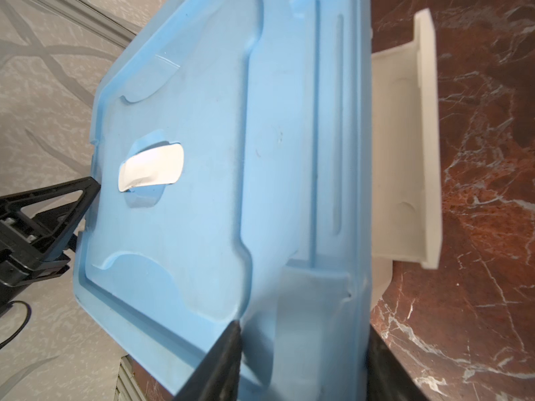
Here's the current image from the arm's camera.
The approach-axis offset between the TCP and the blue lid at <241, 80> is 7 cm.
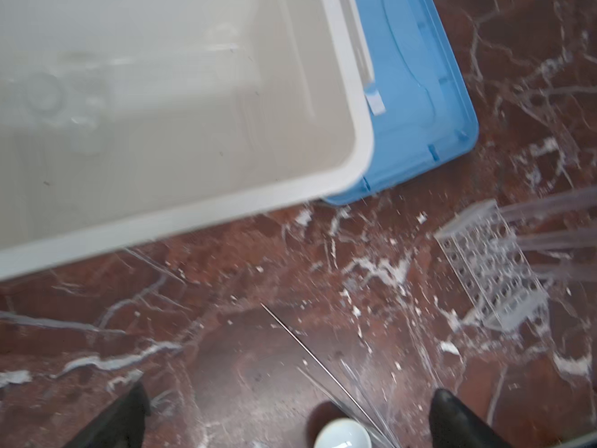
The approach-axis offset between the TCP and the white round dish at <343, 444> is 15 cm.
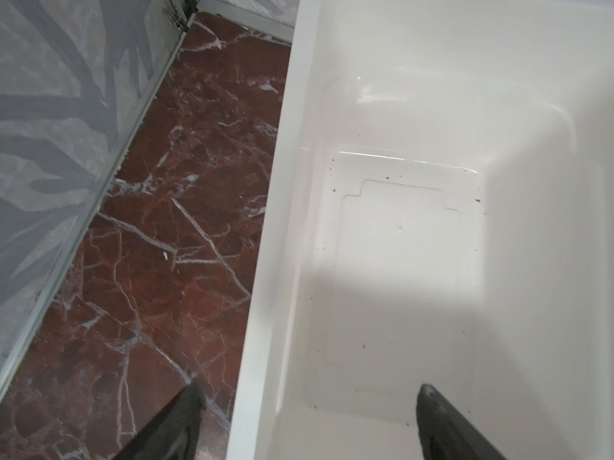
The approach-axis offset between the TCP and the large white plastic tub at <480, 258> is 20 cm.
